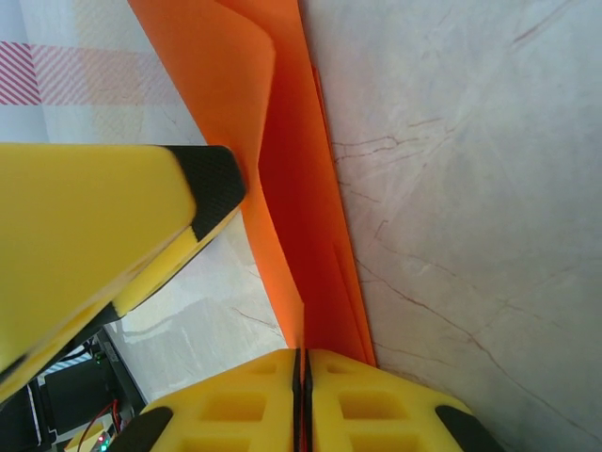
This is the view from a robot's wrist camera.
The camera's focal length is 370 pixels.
the orange sheet at 235,56 lateral side: Left.
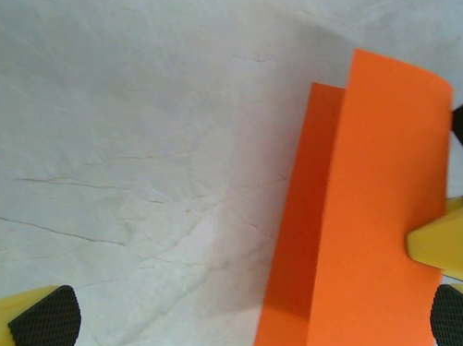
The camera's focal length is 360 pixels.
the orange strip at 281,336 lateral side: Right.
